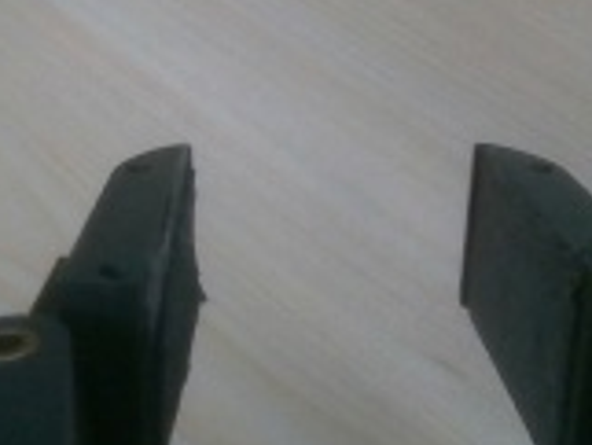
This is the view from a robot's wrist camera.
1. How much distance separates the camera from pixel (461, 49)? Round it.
7 in.
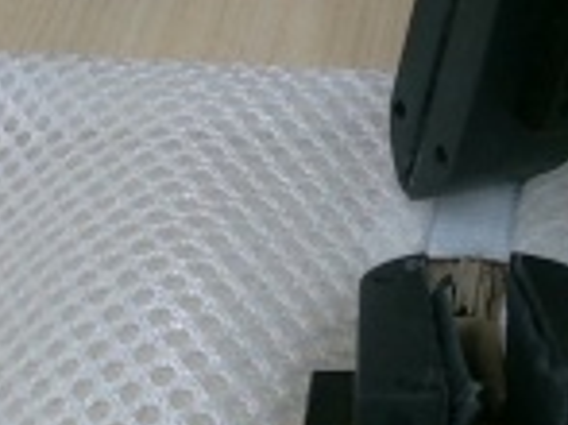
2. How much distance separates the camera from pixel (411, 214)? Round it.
5 in.
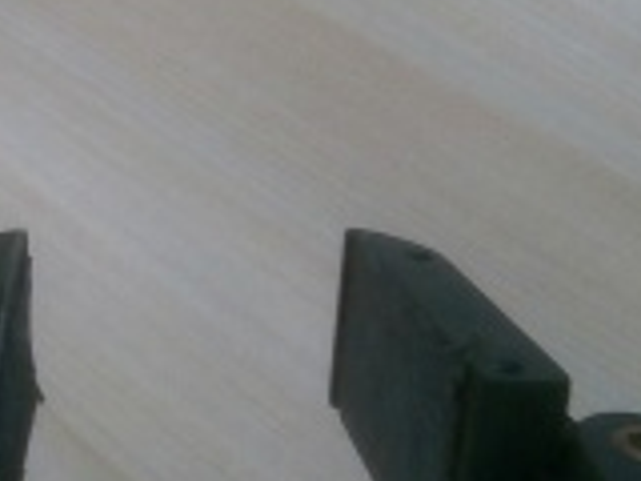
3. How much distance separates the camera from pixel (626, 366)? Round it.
7 in.
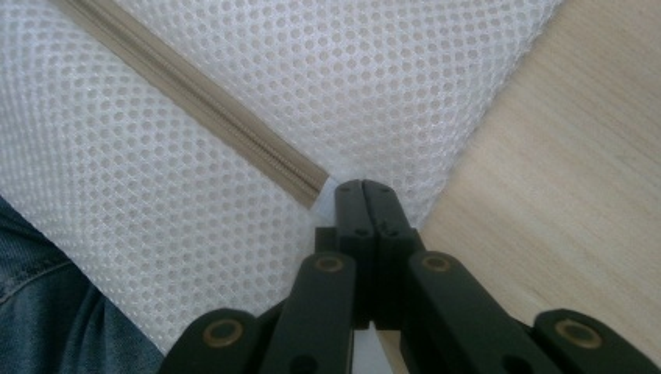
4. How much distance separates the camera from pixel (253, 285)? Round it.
4 in.
